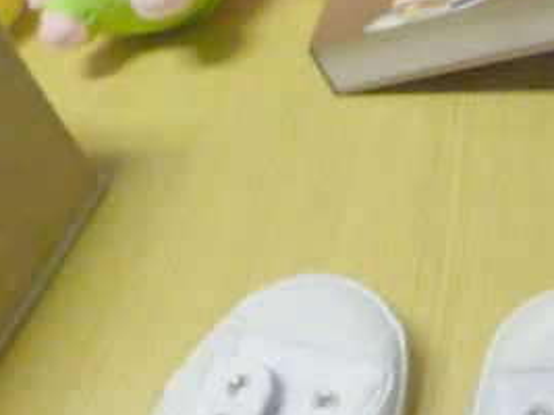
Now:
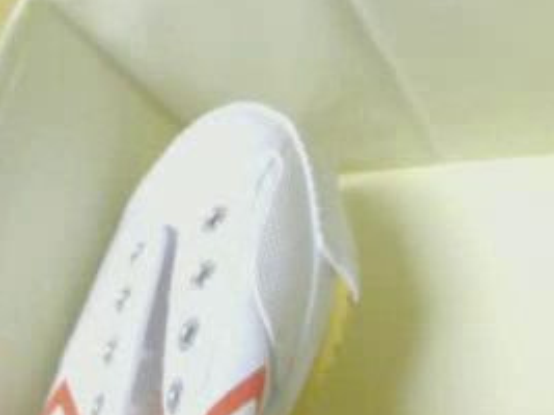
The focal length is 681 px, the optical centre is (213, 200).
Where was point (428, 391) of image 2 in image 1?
out of view
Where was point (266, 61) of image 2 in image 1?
out of view
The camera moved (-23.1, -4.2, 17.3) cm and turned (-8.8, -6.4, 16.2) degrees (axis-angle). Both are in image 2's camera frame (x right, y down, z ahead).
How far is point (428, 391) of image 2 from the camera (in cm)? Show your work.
Same point in image 1: out of view, so can't triangulate
Depth ≈ 24.6 cm
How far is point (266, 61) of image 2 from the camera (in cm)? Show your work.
Same point in image 1: out of view, so can't triangulate
Depth ≈ 23.4 cm
